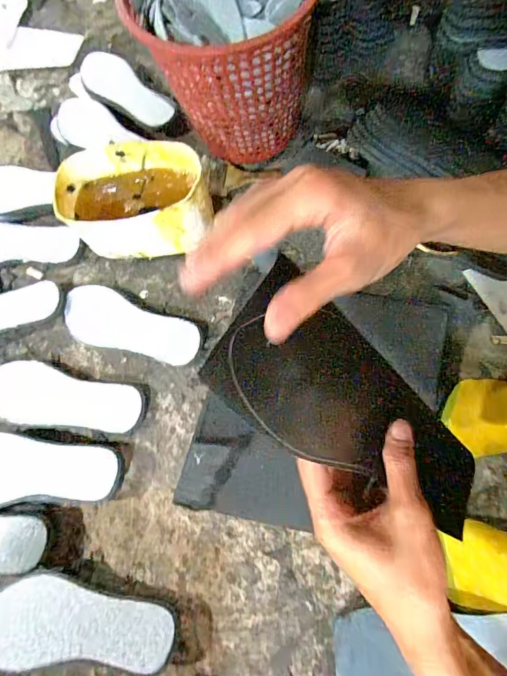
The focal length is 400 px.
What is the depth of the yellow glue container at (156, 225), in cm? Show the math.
Opposite edges: (53, 201), (212, 201)
True size ≈ 24.1 cm
Size in pixels = 212 − 53 = 159 px
Distance = focal length × true size ÷ size in pixels = 400 × 24.1 ÷ 159 = 60.6 cm
